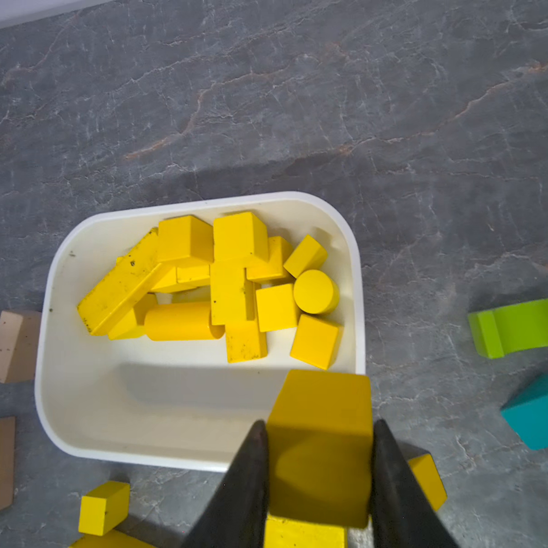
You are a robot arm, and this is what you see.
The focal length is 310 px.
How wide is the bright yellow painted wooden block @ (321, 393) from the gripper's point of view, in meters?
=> Around 0.028 m
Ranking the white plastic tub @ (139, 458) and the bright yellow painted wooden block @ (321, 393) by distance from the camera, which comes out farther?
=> The white plastic tub
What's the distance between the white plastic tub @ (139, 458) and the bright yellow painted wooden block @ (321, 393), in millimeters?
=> Around 171 mm
